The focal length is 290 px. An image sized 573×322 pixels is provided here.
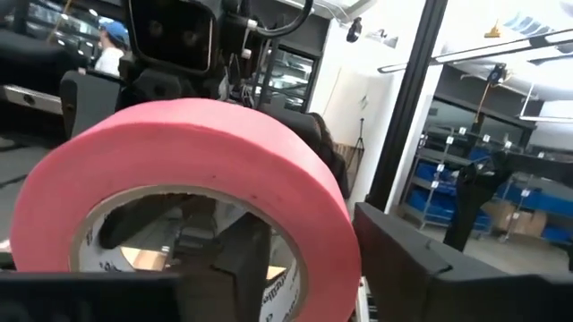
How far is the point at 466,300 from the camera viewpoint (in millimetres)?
50

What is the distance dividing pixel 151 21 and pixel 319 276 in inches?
6.12

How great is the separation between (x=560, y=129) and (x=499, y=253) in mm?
2217

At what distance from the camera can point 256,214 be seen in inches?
3.25

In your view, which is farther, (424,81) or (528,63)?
(528,63)

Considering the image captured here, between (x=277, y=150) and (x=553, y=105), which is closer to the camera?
(x=277, y=150)

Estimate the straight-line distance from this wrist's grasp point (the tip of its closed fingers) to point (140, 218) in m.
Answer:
0.076

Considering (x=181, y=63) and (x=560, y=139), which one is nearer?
(x=181, y=63)

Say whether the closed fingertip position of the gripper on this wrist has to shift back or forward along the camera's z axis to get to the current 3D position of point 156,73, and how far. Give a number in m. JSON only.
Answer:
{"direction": "forward", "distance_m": 0.062}

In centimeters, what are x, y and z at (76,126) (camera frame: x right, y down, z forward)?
(-10.4, -1.8, 14.1)

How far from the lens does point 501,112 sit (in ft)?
16.207

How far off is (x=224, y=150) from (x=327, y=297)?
0.060 metres

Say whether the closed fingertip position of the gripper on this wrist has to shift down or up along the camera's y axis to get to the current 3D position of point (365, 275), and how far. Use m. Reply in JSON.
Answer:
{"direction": "down", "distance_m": 0.018}

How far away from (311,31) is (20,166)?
4.389m

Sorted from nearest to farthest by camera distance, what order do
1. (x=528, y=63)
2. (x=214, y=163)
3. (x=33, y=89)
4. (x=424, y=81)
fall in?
(x=214, y=163) < (x=33, y=89) < (x=424, y=81) < (x=528, y=63)

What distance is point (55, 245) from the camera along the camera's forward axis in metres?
0.090

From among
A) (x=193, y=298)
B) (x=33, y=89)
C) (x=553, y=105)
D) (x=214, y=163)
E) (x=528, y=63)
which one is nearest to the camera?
(x=193, y=298)

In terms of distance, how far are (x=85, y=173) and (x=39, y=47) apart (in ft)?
0.421

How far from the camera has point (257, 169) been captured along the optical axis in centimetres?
7.8

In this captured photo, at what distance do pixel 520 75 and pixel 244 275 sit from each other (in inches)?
230.30

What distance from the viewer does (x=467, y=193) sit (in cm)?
59.0

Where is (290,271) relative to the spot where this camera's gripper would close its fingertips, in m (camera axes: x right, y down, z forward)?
(-0.009, 0.022, 0.001)

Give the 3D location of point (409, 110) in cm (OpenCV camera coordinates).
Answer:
(25.0, -11.0, 59.7)

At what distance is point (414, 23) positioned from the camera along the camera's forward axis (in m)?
4.309

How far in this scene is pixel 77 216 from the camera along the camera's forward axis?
0.279 feet

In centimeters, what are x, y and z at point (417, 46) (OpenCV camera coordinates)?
(26.1, -23.6, 58.0)

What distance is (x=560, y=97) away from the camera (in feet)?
14.676
